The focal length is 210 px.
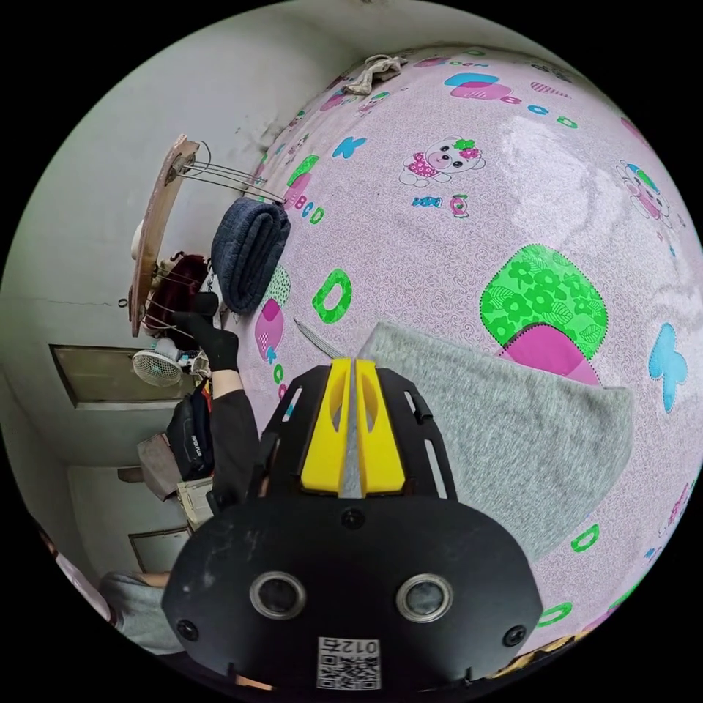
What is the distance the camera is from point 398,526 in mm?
43

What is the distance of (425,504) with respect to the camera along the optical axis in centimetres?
4.8

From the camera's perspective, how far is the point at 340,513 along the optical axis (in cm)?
4.6

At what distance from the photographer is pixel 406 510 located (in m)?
0.046

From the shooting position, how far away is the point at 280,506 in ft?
0.153

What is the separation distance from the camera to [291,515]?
0.146ft
